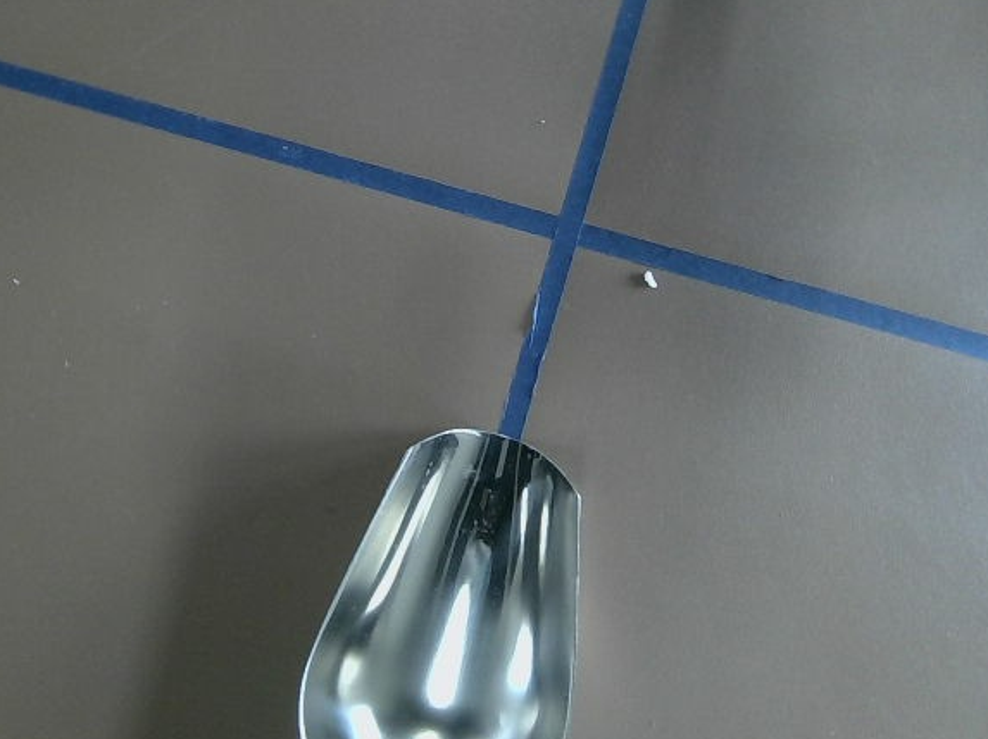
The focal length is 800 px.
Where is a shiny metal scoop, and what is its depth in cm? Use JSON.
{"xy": [438, 676], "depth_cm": 29.7}
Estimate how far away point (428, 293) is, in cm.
32.8
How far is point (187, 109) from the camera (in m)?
0.33
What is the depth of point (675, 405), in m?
0.33
